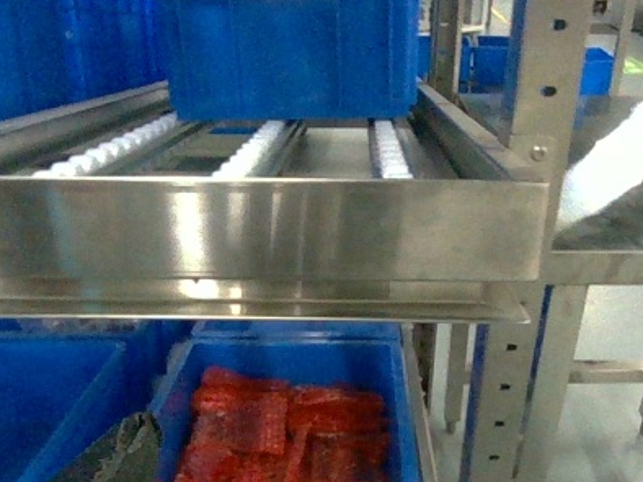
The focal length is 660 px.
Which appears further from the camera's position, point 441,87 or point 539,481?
point 441,87

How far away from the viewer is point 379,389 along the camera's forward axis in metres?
1.052

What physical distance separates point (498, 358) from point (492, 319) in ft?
0.699

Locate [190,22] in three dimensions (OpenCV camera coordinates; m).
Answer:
(-0.164, -0.274, 0.861)

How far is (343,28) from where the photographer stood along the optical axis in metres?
0.846

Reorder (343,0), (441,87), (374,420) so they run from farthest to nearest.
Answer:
(441,87)
(374,420)
(343,0)

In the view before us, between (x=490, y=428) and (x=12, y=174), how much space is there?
544 millimetres

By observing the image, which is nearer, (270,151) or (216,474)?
(270,151)

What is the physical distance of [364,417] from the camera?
3.189ft

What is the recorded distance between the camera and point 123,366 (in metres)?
1.044

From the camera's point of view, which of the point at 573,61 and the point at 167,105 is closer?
the point at 573,61

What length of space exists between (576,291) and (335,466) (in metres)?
0.438

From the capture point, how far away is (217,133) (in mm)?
902

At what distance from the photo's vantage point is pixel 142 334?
1133 millimetres

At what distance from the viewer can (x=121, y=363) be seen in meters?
1.035

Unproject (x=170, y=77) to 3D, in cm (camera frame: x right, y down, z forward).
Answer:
(-19.8, -21.5, 90.2)

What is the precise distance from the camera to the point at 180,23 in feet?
2.835

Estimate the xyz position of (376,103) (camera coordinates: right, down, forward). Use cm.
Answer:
(7.3, -17.9, 87.5)

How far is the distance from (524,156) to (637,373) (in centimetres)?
106.5

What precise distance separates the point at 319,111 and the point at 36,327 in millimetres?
627

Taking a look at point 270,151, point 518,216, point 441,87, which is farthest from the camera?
point 441,87

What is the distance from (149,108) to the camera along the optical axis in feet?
3.311

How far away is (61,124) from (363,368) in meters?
0.574
